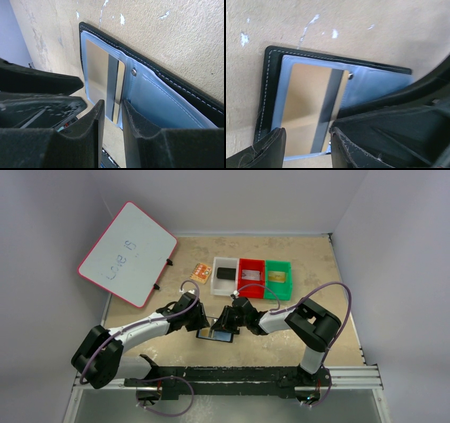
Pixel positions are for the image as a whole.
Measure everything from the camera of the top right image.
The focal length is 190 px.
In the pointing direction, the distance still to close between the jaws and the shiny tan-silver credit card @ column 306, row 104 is 1.0 in.
